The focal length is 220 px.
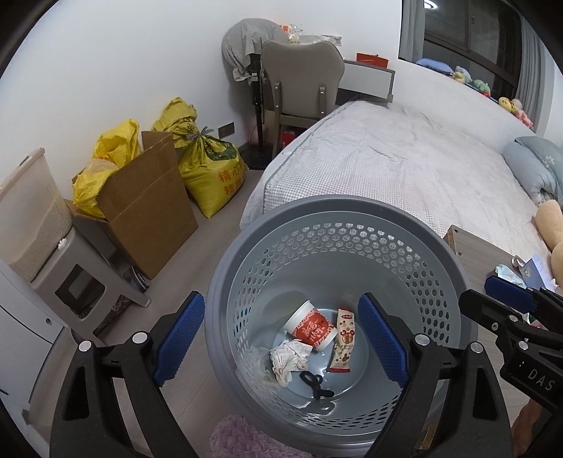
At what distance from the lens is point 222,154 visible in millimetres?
1077

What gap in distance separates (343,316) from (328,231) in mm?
193

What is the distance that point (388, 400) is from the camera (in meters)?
0.17

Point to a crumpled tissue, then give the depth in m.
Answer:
(289,355), 0.320 m

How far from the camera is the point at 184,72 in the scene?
836 millimetres

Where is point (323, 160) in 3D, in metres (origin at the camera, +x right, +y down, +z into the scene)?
(0.113, -0.201, 0.544)

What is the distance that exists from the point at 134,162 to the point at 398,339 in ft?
2.64

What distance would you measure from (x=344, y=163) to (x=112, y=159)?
0.78 m

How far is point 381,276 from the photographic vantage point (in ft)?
0.94

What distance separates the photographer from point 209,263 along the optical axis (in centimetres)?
95.7

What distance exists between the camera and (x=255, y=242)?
0.22 m

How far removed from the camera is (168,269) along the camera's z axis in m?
0.92

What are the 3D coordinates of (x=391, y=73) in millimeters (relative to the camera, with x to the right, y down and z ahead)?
(624, -924, 851)

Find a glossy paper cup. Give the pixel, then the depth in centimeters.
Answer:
(312,326), 33.5 centimeters

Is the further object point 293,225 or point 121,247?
point 121,247

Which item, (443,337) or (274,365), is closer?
(443,337)

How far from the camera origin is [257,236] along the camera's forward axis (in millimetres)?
218

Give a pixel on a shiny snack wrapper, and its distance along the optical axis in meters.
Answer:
(342, 339), 0.346 meters

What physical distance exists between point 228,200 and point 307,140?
0.69 metres

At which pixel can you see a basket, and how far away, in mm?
[316, 211], 250 mm

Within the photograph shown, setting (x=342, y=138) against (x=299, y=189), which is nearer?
(x=299, y=189)
